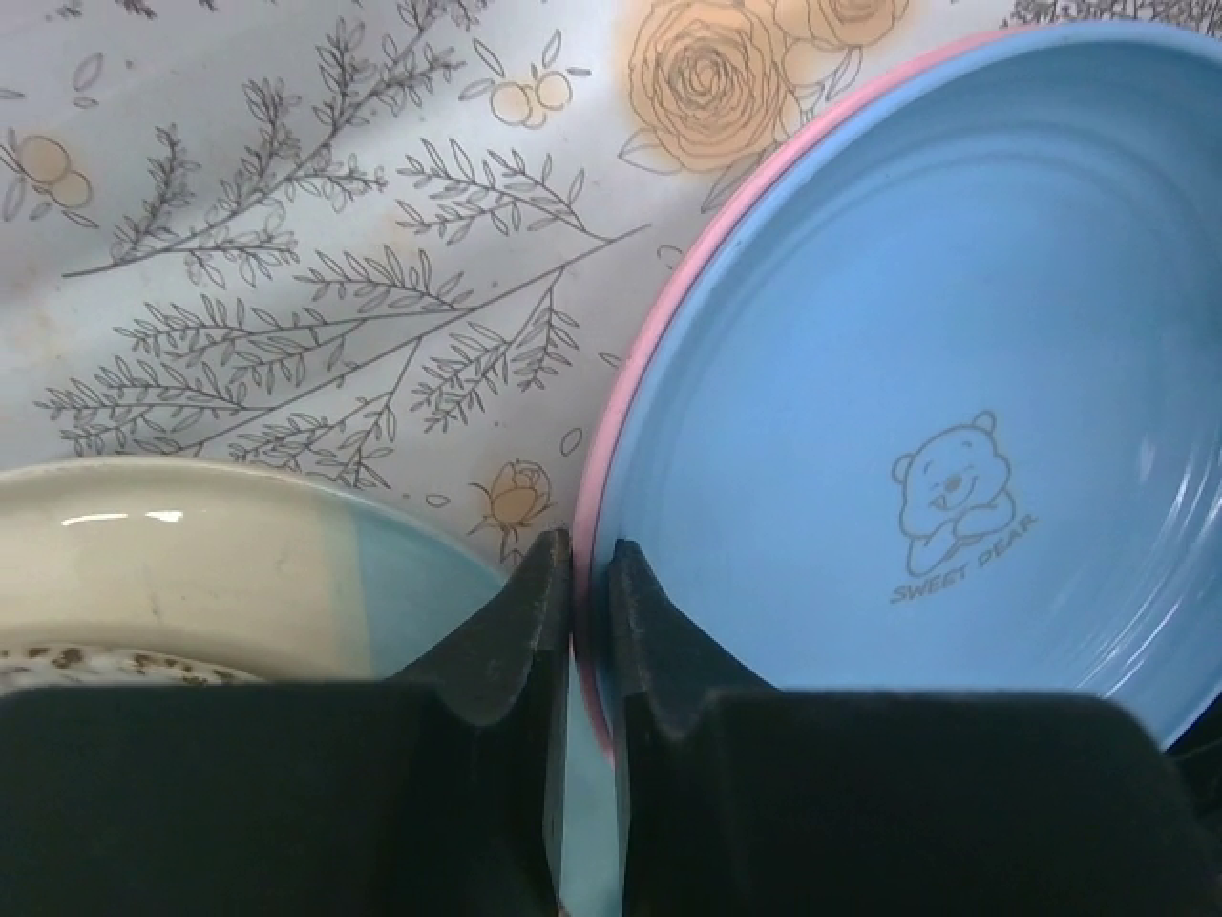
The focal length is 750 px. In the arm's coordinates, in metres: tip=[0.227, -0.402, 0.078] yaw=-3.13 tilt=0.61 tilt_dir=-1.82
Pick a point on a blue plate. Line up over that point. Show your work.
Blue plate: pixel (919, 447)
Going straight down, the gripper lands at: (553, 470)
Error right in the image ~ 0.081 m
Error up in the image ~ 0.014 m
Image right, in the arm's axes = (cos(yaw), sin(yaw)) = (cos(-3.13), sin(-3.13)) = (-1.000, -0.012)
Image up, in the arm's axes = (-sin(yaw), cos(yaw)) = (0.012, -1.000)
Move = error right * image right + error up * image up = 0.081 * (-1.000, -0.012) + 0.014 * (0.012, -1.000) = (-0.081, -0.015) m
New position = tip + move = (0.227, -0.402) + (-0.081, -0.015) = (0.146, -0.417) m
Length of the move = sqrt((-0.081)**2 + (-0.015)**2) = 0.082 m
Lined up to begin with (within 0.02 m)? 0.082 >= 0.02, so no
